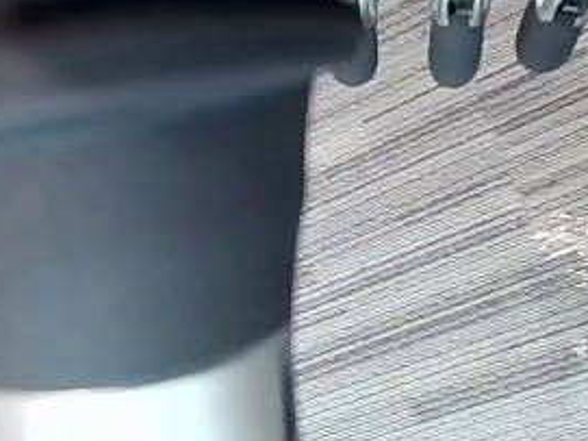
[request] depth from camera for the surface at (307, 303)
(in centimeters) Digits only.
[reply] 65.2
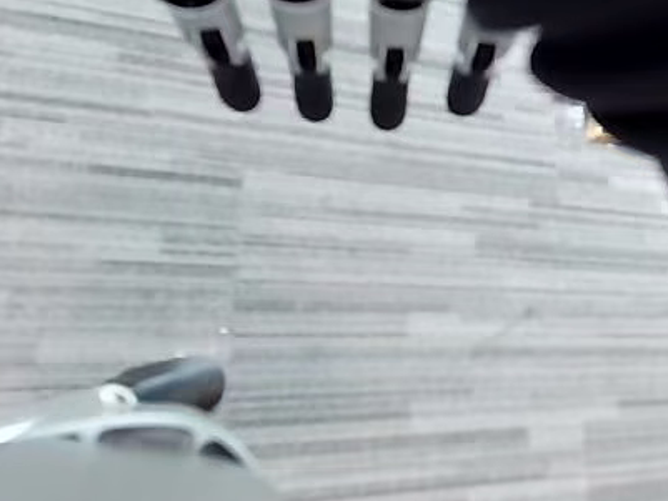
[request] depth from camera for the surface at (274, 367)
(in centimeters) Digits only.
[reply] 59.7
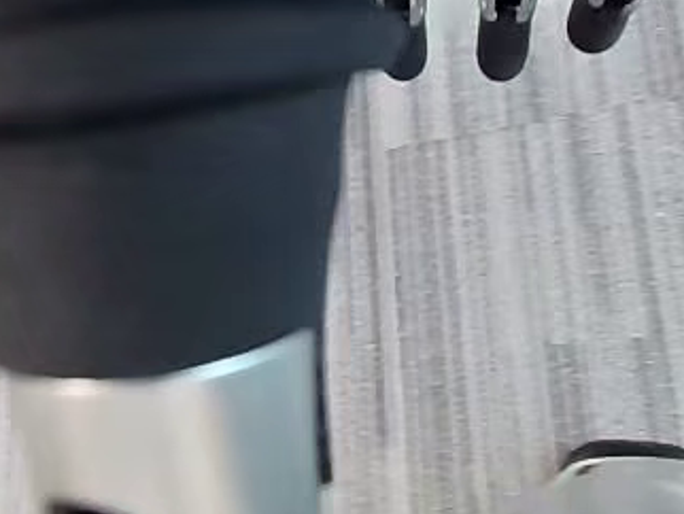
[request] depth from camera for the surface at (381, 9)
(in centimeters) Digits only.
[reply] 6.1
